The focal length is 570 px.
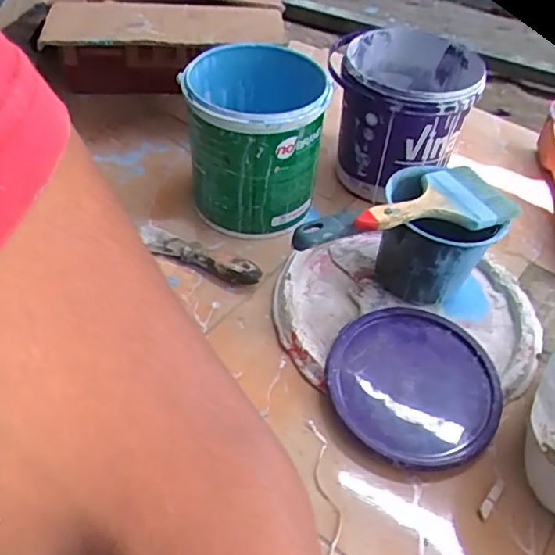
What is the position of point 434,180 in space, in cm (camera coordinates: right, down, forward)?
(18.2, -11.3, 65.9)

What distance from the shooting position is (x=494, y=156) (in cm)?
90.8

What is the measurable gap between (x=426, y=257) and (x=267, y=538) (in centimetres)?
51.9

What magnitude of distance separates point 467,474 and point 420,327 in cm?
16.6

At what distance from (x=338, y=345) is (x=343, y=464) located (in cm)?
12.5

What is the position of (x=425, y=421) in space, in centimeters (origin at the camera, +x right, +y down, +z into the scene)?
(15.0, 14.6, 57.5)

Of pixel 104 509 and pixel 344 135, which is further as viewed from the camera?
pixel 344 135

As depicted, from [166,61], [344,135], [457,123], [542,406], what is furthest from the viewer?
[166,61]

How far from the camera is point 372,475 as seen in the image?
1.850 ft

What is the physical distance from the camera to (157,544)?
0.425 feet

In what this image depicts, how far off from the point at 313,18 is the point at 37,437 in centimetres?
136.9

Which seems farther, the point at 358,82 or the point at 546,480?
the point at 358,82

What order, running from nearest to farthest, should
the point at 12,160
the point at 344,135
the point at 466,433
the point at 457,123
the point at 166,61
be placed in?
1. the point at 12,160
2. the point at 466,433
3. the point at 457,123
4. the point at 344,135
5. the point at 166,61

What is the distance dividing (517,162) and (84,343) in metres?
0.951

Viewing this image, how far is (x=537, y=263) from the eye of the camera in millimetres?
765

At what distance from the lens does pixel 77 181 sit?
13.8cm

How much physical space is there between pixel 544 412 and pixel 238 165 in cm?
43.1

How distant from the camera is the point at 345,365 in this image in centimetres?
60.9

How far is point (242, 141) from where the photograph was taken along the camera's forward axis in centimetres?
67.5

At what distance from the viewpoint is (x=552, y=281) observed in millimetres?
743

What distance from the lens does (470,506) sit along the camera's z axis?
0.543 m

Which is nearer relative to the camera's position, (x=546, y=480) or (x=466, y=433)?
(x=546, y=480)

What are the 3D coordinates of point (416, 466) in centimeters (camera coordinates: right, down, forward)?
(13.7, 18.7, 56.1)
